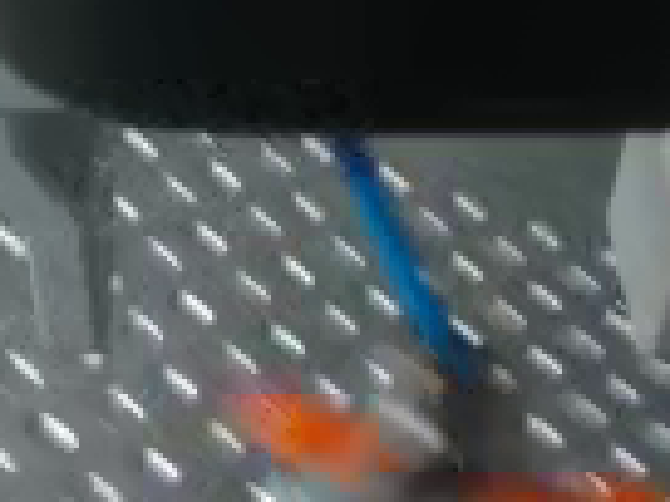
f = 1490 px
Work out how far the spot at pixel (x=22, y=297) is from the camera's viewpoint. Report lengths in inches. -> 11
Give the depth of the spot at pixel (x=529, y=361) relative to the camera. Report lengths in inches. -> 13
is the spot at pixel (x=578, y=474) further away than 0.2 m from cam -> yes
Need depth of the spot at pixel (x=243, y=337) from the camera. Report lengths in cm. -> 30
